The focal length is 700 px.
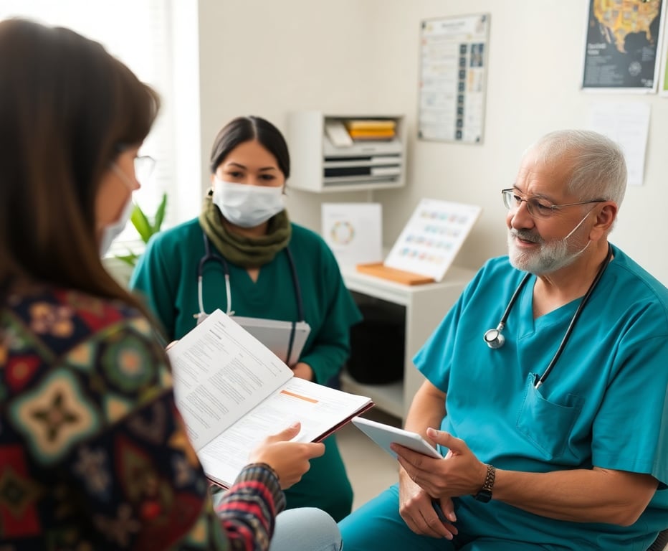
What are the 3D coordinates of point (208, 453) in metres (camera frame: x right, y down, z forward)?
(-0.24, 0.34, 1.36)

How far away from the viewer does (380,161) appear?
3.27m

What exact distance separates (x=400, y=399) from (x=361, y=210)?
2.78 ft

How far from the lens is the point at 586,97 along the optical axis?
8.52 feet

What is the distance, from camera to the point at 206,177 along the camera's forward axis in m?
3.10

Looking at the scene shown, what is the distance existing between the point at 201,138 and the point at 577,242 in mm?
1950

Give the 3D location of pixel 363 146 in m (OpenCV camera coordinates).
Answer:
(0.13, -0.59, 3.21)

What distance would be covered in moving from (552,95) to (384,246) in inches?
45.7

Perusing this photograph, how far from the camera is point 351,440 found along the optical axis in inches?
123

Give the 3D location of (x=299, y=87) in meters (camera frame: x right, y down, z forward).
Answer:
(-0.16, -0.87, 3.28)

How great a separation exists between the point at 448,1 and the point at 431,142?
2.01ft

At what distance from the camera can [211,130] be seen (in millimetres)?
3064

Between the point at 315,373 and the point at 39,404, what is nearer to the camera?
the point at 39,404

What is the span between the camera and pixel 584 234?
151 cm

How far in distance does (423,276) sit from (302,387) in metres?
1.44

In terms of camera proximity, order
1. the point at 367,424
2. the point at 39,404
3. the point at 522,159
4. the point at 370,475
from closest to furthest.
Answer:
the point at 39,404, the point at 367,424, the point at 522,159, the point at 370,475

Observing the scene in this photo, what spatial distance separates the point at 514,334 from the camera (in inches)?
62.3

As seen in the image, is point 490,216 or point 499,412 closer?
point 499,412

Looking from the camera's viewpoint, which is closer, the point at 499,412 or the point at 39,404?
the point at 39,404

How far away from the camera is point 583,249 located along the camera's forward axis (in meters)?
1.51

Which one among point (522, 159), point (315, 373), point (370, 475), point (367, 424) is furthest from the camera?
point (370, 475)

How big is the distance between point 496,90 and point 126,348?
2.54 metres

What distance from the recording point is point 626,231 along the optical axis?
8.30 ft
